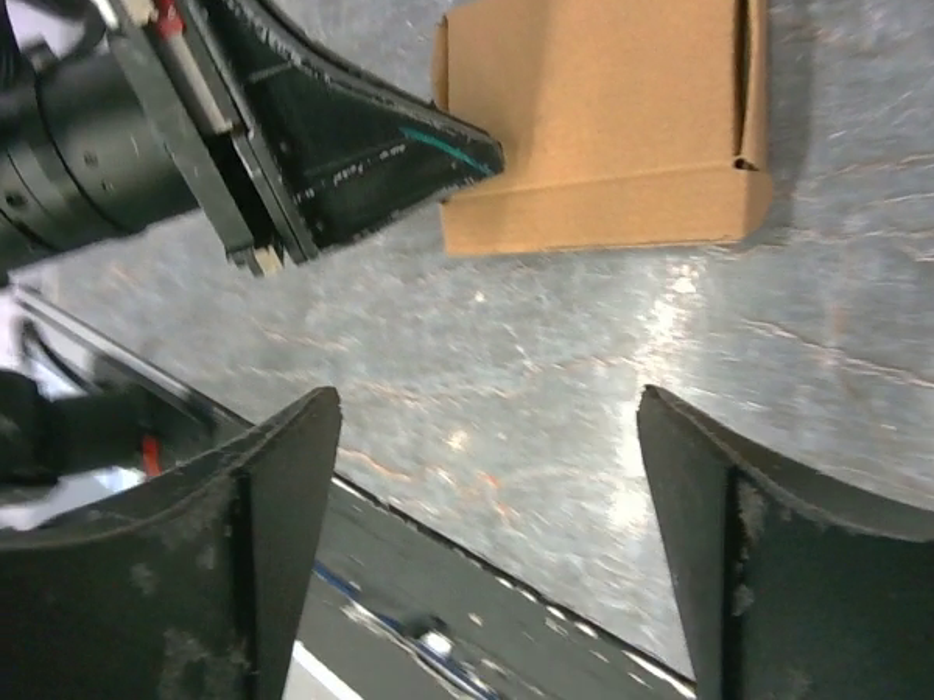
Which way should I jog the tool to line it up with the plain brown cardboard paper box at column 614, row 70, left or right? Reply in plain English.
Right.
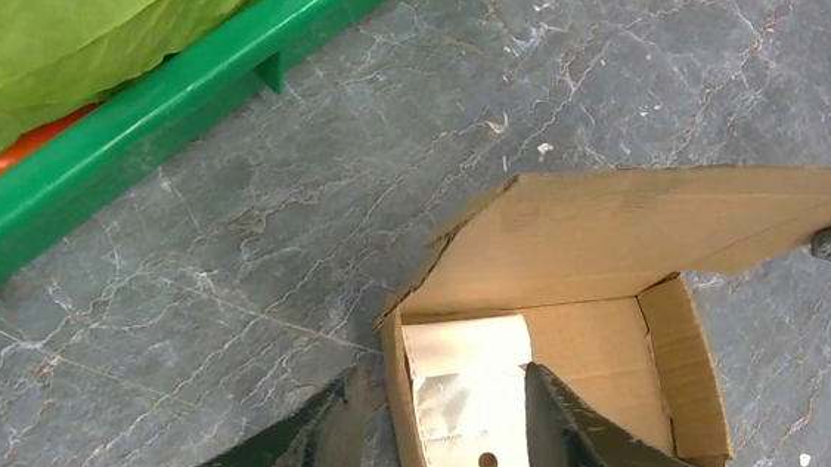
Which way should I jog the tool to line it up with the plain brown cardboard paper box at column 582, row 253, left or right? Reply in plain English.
Right.
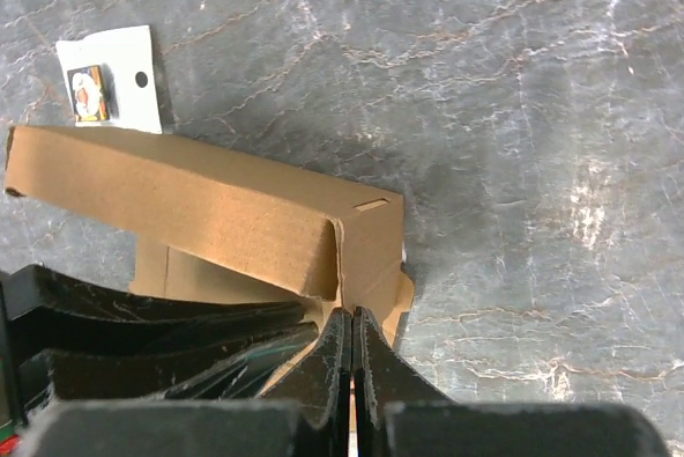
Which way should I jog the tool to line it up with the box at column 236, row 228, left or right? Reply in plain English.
Left.
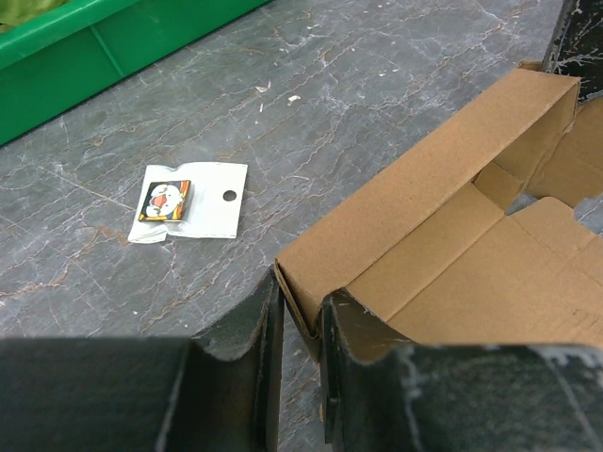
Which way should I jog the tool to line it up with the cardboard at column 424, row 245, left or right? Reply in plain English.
Right.
